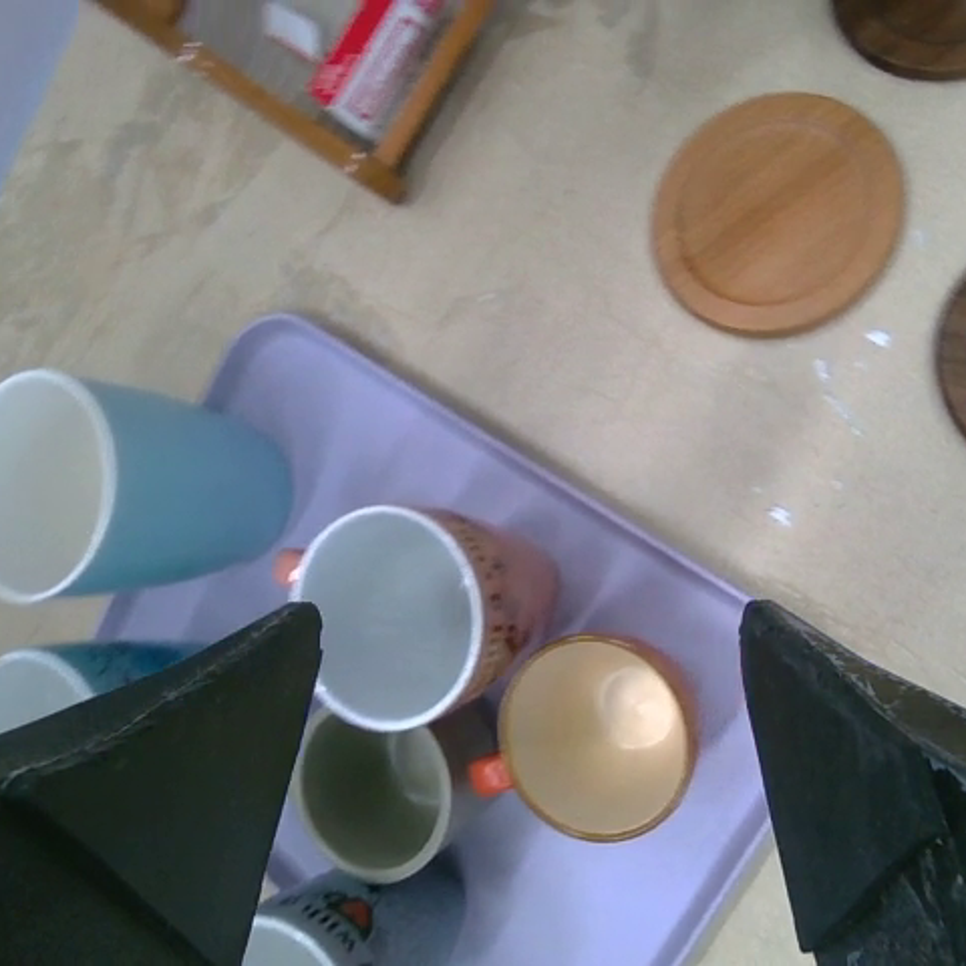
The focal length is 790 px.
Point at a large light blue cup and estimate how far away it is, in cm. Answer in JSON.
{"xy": [41, 467], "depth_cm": 30.6}
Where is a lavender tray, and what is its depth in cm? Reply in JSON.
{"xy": [554, 900], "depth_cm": 30.5}
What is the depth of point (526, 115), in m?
0.331
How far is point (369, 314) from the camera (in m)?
0.354
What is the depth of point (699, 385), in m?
0.298
